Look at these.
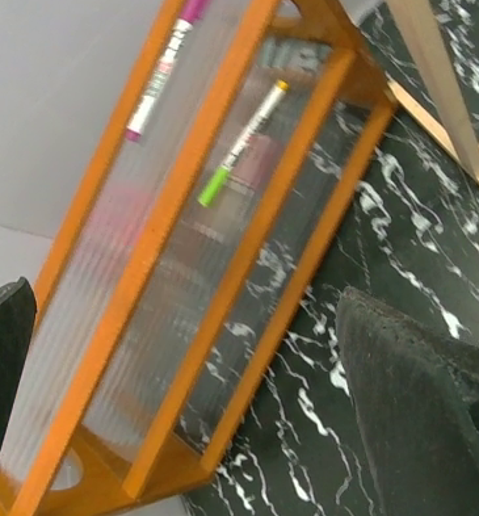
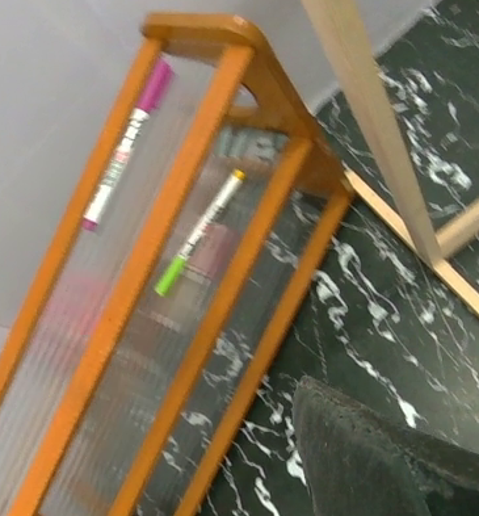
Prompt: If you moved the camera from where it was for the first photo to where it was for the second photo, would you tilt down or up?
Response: up

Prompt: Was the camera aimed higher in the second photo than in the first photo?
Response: yes

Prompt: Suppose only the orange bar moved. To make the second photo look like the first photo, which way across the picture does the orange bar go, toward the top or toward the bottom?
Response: toward the top

